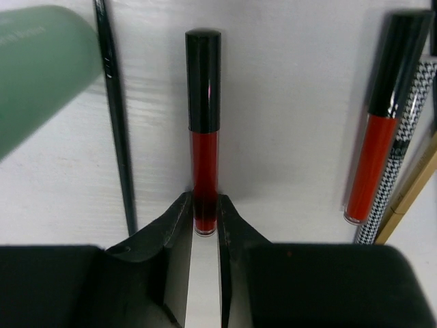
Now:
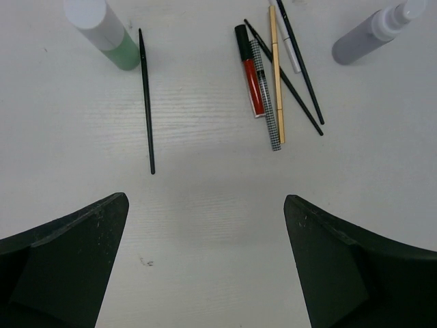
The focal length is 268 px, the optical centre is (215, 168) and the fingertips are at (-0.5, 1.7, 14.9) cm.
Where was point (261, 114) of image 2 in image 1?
[355, 220]
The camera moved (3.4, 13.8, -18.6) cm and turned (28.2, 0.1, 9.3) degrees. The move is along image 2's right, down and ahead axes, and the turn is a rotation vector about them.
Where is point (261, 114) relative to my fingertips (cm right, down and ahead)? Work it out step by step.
In image 1: (355, 220)
Lens distortion: small
Without the rotation = (355, 220) rotated by (-28.2, -0.1, -9.3) degrees = (408, 352)
Parallax in y = 352 - 114 = 238 px
Pixels from centre = 352 - 168 = 184 px
Depth = (focal length * move down - pixels from centre * move ahead) / parallax = (268 * 13.8 - 184 * (-18.6)) / 238 = (3698.4 - (-3422.4)) / 238 = 7120.8 / 238 = 29.9 cm
Right of the camera = (x - centre x) * depth / focal length = (261 - 215) * 29.9 / 268 = 5.1 cm
Down from the camera = (y - centre y) * depth / focal length = (114 - 168) * 29.9 / 268 = -6.0 cm
From the fingertips = (right, down, depth) - fingertips = (5.1, -6.0, 29.9) - (-0.5, 1.7, 14.9) = (5.6, -7.7, 15.0) cm
Would the fingertips close on that exact spot? no
